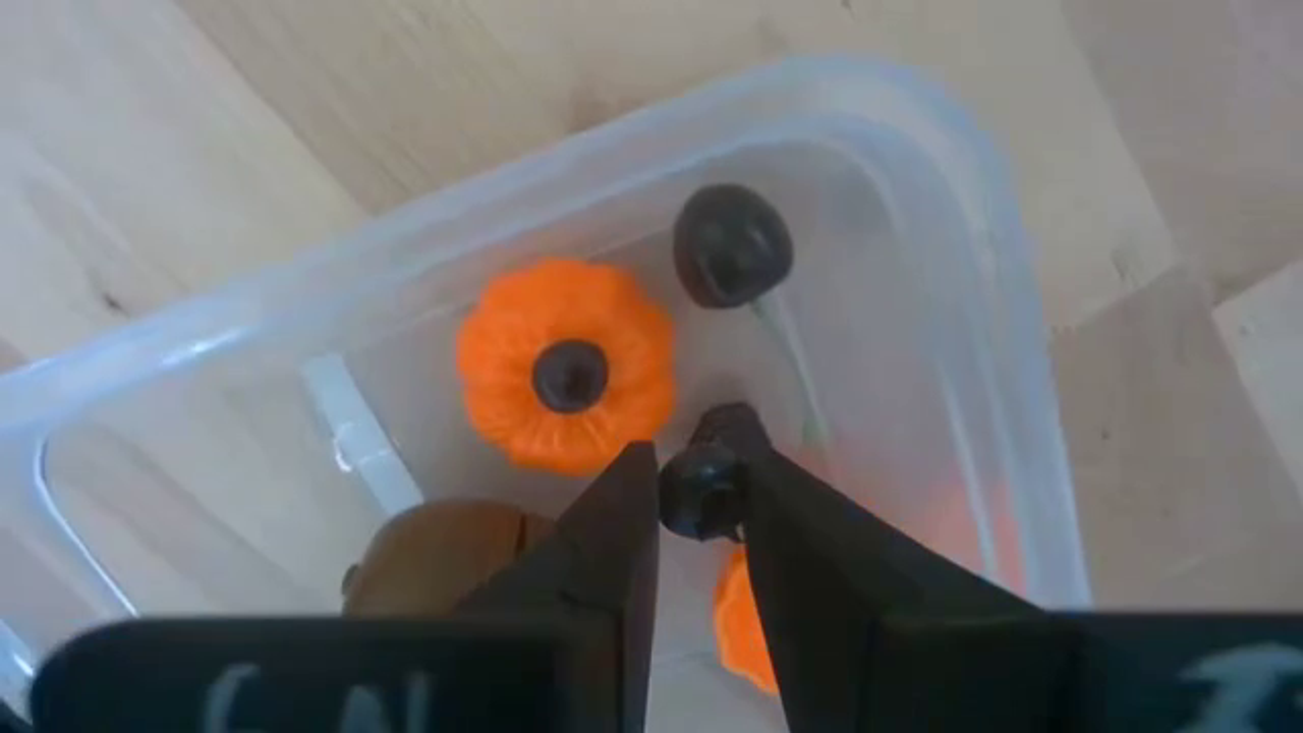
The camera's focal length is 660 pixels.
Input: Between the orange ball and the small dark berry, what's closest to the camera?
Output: Should be the small dark berry.
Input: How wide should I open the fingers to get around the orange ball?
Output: Close to 1.7 inches.
